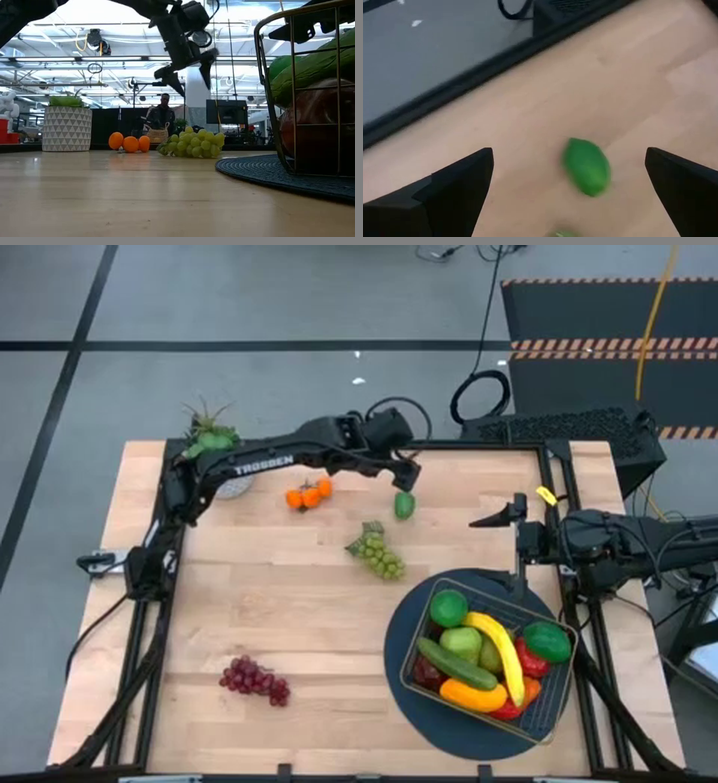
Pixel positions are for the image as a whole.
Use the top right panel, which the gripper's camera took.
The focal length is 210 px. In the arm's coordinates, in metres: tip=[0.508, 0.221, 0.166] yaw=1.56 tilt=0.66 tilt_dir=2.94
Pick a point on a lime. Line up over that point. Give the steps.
Lime: pixel (587, 166)
Where the gripper would land: (539, 173)
Offset right in the picture ≈ 0.046 m
Offset up in the picture ≈ 0.005 m
Picture right, in the arm's axes = (cos(yaw), sin(yaw)) = (cos(1.56), sin(1.56)) = (0.011, 1.000)
Picture up, in the arm's axes = (-sin(yaw), cos(yaw)) = (-1.000, 0.011)
Move = offset right × picture right + offset up × picture up = 0.046 × (0.011, 1.000) + 0.005 × (-1.000, 0.011) = (-0.004, 0.046) m
Target = tip + move = (0.508, 0.221) + (-0.004, 0.046) = (0.504, 0.267) m
Distance to move = √((-0.004)² + 0.046²) = 0.046 m
Lined up already (within 0.02 m)? 0.046 ≥ 0.02, so no
